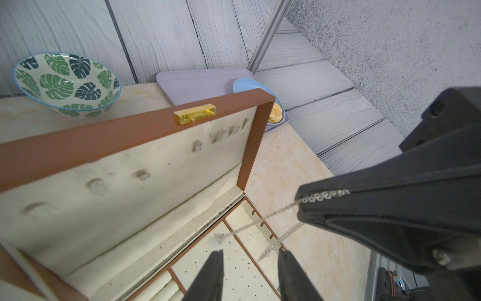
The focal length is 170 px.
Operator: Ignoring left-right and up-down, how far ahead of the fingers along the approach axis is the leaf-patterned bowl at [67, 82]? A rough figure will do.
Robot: 0.26 m from the fingertips.
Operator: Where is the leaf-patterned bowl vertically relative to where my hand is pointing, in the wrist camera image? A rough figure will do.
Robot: Estimate: 0.07 m up.
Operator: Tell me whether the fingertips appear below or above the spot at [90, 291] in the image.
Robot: In the image, the fingertips are above the spot at [90, 291].
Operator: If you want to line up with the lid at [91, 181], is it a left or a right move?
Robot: Left, no doubt.
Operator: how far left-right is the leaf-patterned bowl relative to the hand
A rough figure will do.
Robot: From here, 0.31 m to the left.
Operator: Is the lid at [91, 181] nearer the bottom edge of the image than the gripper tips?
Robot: No.
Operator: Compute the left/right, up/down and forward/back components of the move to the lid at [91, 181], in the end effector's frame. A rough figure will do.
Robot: Move the gripper 0.09 m to the left, 0.03 m up and 0.02 m forward.
